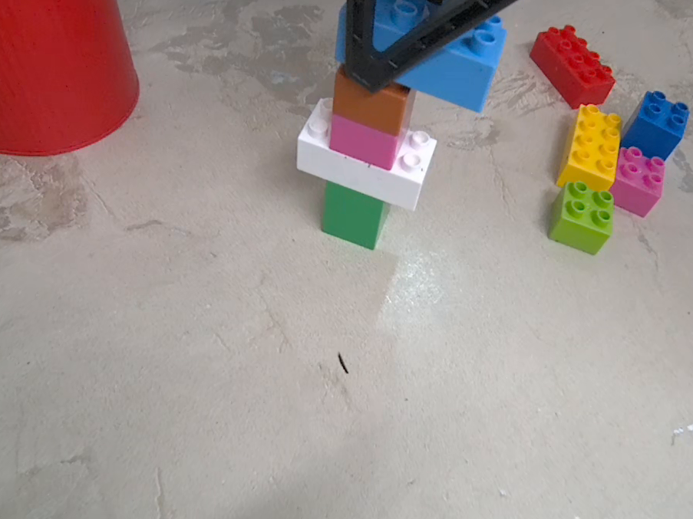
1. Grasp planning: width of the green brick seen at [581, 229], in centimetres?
About 3.7 centimetres.
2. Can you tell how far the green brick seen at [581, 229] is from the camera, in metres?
About 0.312 metres.
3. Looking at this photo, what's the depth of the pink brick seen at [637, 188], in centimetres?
About 33.6 centimetres.
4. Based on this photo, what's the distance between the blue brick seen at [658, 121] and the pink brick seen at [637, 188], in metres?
About 0.052 metres.
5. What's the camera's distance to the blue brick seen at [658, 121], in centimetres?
About 35.0 centimetres.
